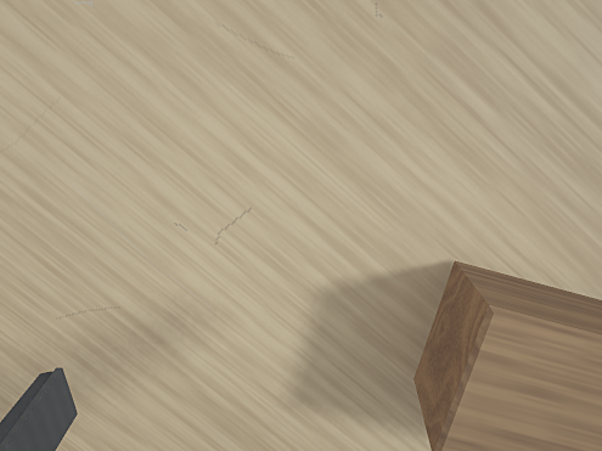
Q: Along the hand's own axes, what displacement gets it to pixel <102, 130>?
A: Left by 7.4 cm, up by 1.3 cm and forward by 10.1 cm
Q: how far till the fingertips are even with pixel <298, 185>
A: Around 9.6 cm
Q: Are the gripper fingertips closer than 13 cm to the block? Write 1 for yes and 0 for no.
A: 1
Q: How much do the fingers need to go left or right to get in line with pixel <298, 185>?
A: Left by 1.3 cm
